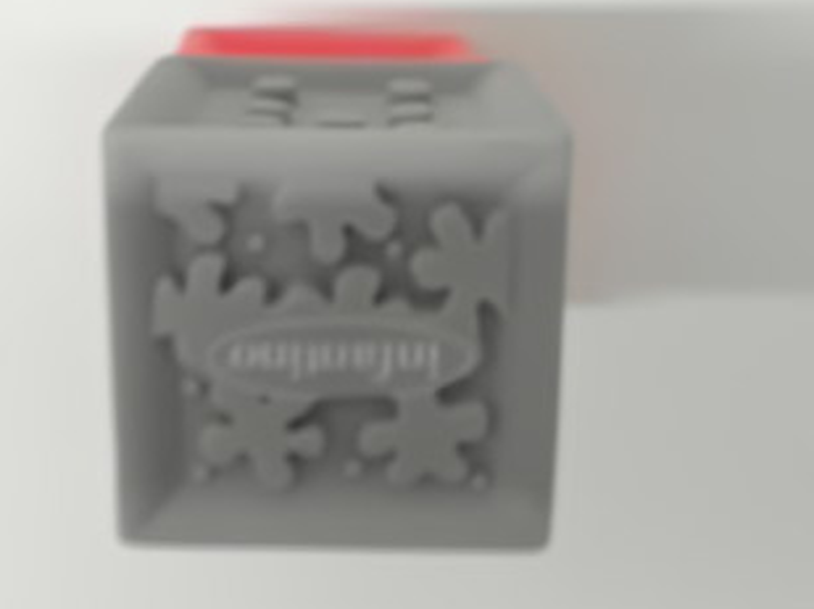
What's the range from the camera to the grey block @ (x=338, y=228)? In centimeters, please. The depth is 15 centimeters.
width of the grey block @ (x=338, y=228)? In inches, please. About 2 inches across.
